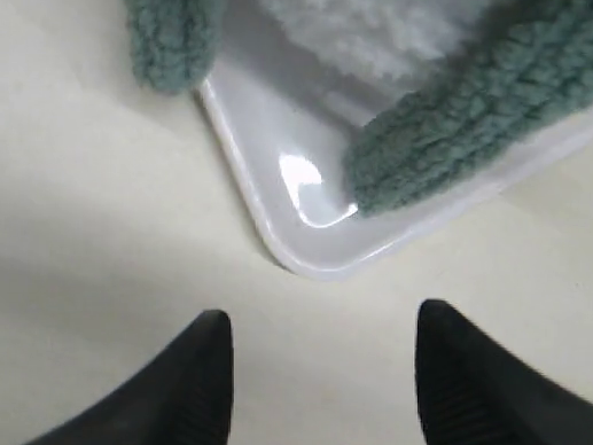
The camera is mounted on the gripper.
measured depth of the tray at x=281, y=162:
8.8 inches
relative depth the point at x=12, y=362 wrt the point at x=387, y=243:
-1.8 inches
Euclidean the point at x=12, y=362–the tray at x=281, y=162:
4.7 inches
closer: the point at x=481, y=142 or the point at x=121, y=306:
The point at x=481, y=142
